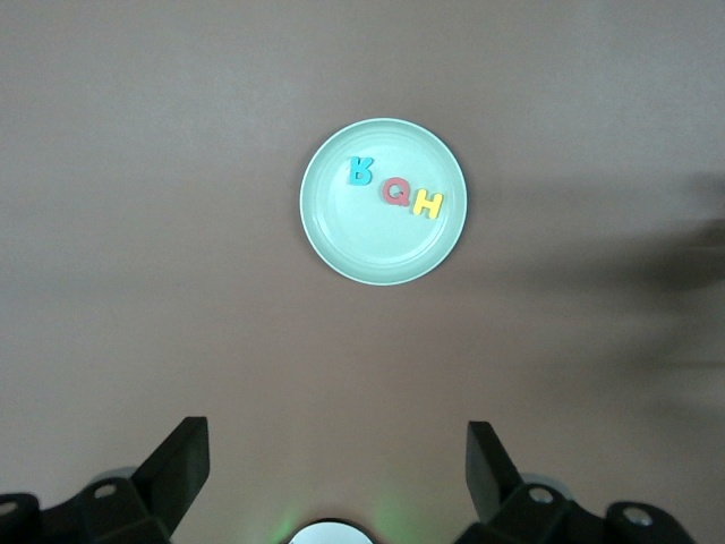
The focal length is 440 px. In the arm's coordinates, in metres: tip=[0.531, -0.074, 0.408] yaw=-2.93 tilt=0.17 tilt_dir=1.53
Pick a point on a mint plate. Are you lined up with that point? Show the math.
Mint plate: pixel (364, 245)
Where the gripper would land: (371, 243)
Gap right in the image ~ -0.009 m
Gap up in the image ~ -0.002 m
Image right, in the arm's axes = (cos(yaw), sin(yaw)) = (cos(-2.93), sin(-2.93)) = (-0.978, -0.210)
Image up, in the arm's axes = (-sin(yaw), cos(yaw)) = (0.210, -0.978)
Move = gap right * image right + gap up * image up = -0.009 * (-0.978, -0.210) + (-0.002) * (0.210, -0.978) = (0.008, 0.004) m
Target = tip + move = (0.531, -0.074) + (0.008, 0.004) = (0.539, -0.070) m
Length of the move = sqrt(0.008**2 + 0.004**2) = 0.009 m
Lined up (within 0.02 m)? 0.009 < 0.02, so yes
